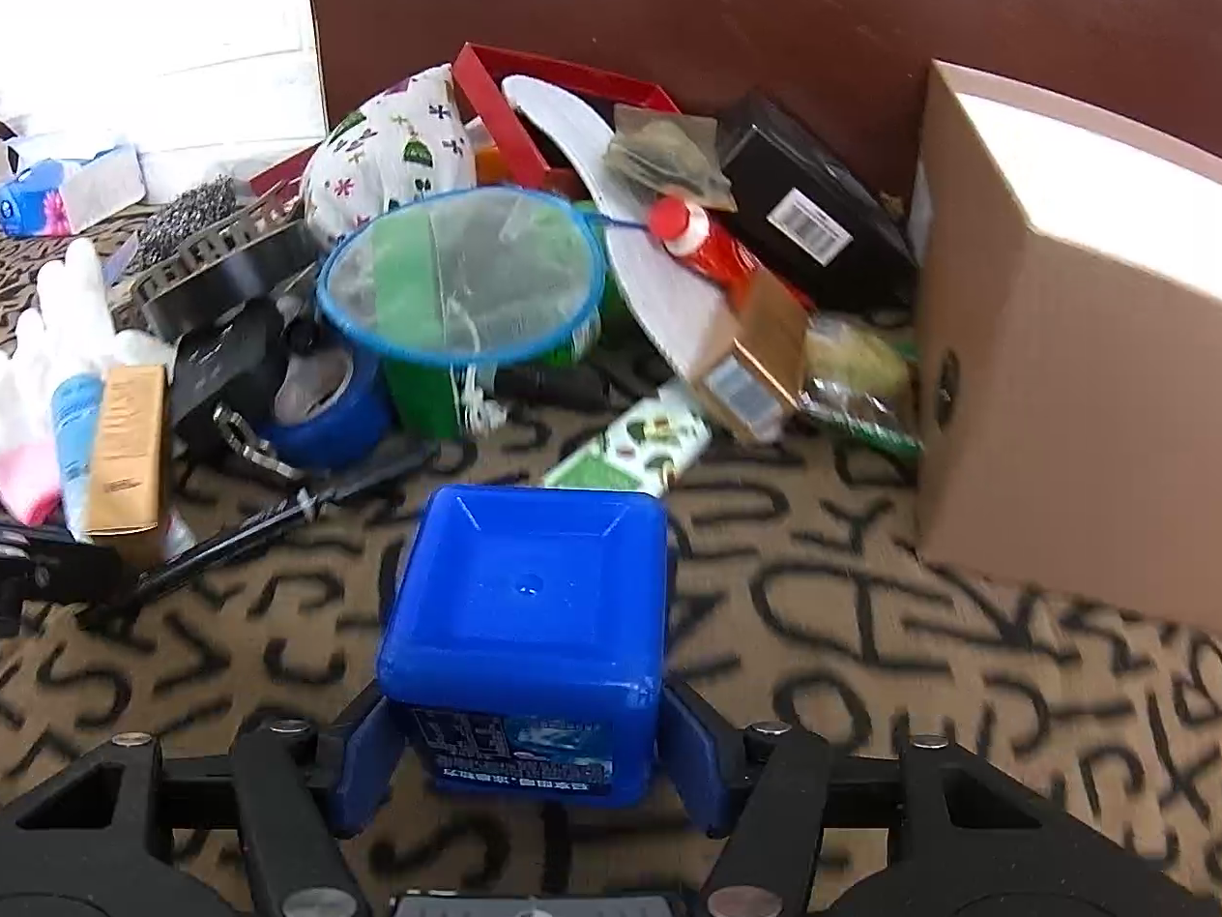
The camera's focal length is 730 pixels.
Edge to edge, how wide is the blue plastic box at (x=521, y=653), in cm?
=> 4.8cm.
Say which is nearer to the lens: the cardboard container at (x=124, y=517) or the blue plastic box at (x=521, y=653).
=> The blue plastic box.
How far is the blue plastic box at (x=521, y=653) from the cardboard container at (x=124, y=517), in cm?
=> 15.8cm.
